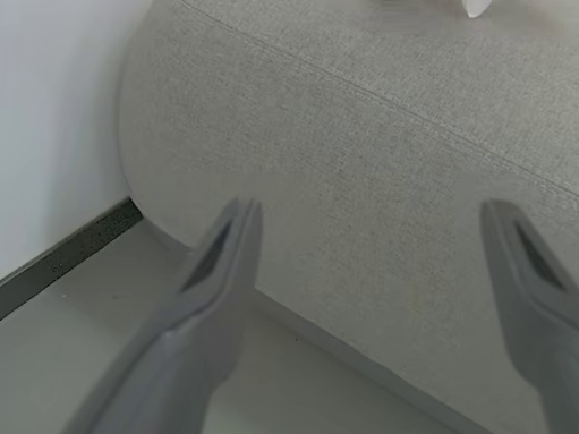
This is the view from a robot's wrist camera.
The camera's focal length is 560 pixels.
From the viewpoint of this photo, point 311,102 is 40.2 cm away.
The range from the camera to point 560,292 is 7.9 cm.
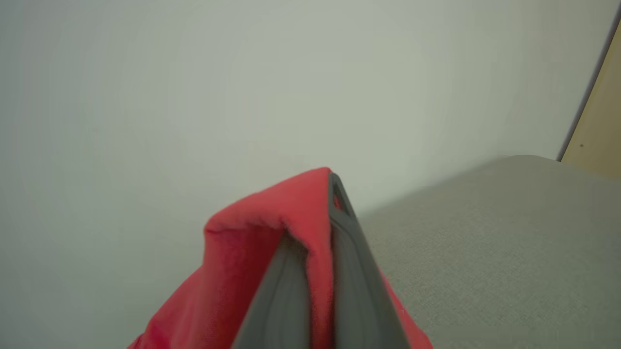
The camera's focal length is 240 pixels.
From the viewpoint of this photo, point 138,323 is 45.0 cm away.
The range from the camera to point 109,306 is 40.2 cm.
